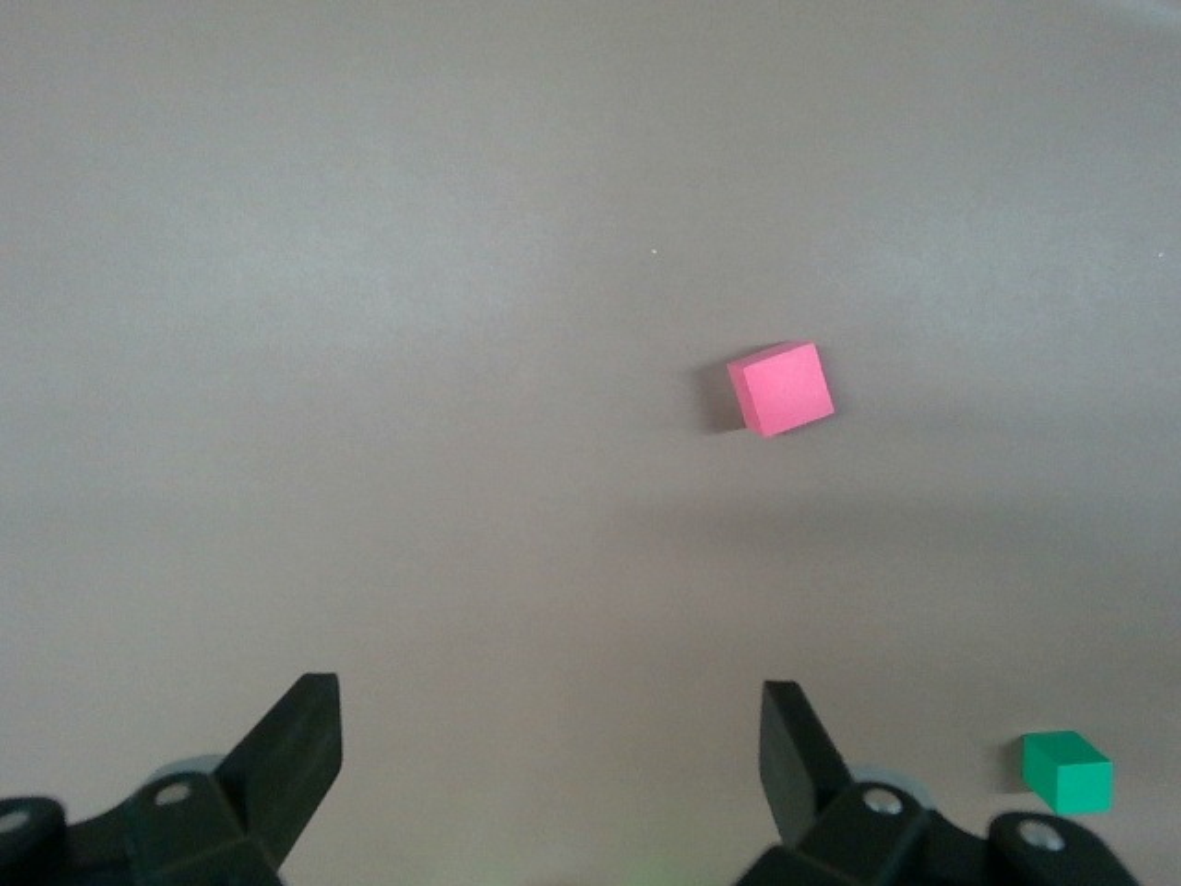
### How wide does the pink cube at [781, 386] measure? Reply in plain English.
About 67 mm, judging by the image.

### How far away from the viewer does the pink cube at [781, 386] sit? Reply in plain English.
Roughly 561 mm from the viewpoint.

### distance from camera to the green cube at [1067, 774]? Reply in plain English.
Somewhere near 630 mm.

